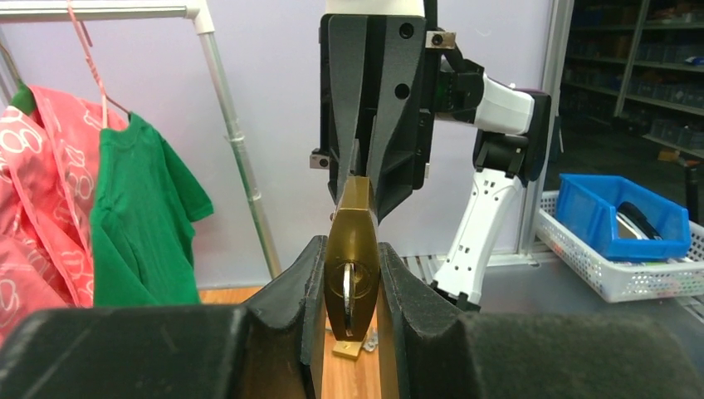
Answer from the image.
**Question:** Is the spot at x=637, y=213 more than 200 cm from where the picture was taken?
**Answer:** No.

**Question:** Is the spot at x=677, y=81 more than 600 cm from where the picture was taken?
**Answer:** No.

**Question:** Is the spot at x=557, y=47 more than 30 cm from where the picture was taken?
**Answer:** Yes.

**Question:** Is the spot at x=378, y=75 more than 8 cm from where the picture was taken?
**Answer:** Yes.

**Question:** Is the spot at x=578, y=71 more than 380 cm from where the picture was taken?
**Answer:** Yes.

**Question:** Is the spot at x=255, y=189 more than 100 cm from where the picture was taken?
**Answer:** No.

